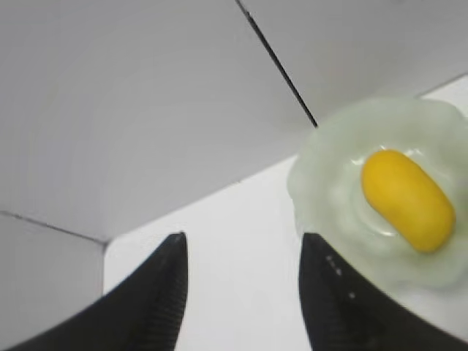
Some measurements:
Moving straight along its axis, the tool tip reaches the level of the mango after 23.1 centimetres.
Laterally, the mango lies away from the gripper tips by 16.1 centimetres to the right.
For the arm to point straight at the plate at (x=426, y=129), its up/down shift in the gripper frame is 3.4 centimetres down.
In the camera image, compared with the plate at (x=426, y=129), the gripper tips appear lower.
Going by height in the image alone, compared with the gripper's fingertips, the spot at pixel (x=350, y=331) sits lower.
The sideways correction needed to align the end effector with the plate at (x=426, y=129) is 20.6 centimetres to the right.
